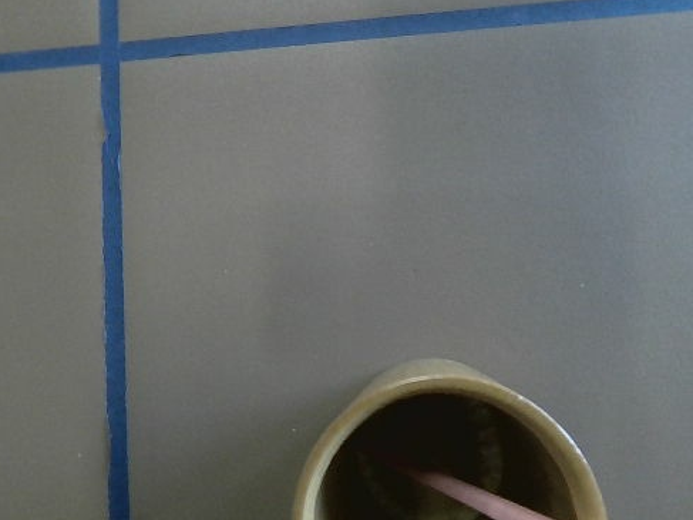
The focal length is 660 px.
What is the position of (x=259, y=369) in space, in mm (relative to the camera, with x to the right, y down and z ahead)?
(-41, 52, 310)

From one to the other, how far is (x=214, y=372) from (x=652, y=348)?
7.97 inches

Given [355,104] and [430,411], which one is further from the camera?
[355,104]

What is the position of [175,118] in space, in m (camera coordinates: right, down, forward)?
(-0.084, -0.069, 0.326)

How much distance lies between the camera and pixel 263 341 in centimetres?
31.1

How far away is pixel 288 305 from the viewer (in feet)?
1.023

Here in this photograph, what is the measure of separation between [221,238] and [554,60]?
0.180 m

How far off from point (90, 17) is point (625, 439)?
0.328 metres

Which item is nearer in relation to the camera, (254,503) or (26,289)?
(254,503)

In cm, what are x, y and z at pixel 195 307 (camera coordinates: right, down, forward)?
(-7.2, 2.3, 31.5)

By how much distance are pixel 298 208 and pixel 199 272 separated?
0.056m

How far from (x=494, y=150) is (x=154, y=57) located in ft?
0.569

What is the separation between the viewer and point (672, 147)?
0.305 m

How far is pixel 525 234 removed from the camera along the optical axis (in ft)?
1.006

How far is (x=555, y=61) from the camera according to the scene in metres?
0.314

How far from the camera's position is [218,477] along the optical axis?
0.306 m

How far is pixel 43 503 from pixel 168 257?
0.131 meters

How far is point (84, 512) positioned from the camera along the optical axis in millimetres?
309

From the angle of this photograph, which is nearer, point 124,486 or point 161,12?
point 124,486

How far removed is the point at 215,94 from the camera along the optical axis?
326 millimetres

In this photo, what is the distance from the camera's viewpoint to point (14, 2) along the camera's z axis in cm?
34.0
